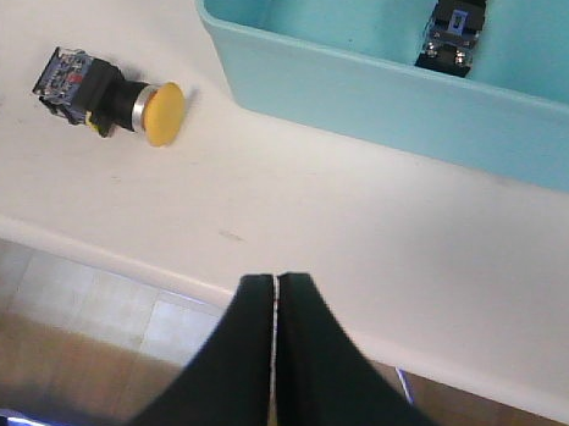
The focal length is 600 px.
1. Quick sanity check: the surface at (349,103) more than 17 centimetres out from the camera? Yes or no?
Yes.
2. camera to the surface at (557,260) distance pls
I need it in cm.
Somewhere near 35.5 centimetres.
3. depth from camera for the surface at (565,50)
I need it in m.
Somewhere near 0.389 metres.
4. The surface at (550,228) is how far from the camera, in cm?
It's 36.0 centimetres away.
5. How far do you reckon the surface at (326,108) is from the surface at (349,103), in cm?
2.0 centimetres or so.
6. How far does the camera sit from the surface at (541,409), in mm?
Its depth is about 338 millimetres.
